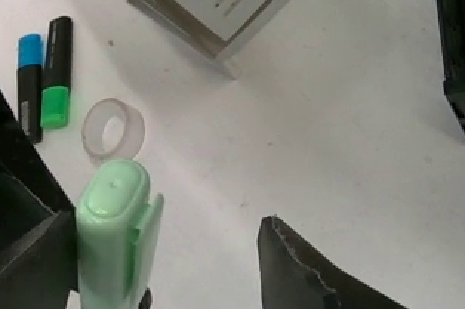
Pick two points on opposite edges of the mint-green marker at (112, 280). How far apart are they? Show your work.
Actual size ≈ 1.9 cm
Edge pixels: (78, 274), (145, 286)
Apparent size = √((145 - 78)² + (286 - 274)²) = 68 px
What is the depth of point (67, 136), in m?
0.505
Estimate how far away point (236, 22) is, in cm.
39.7
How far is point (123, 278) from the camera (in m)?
0.150
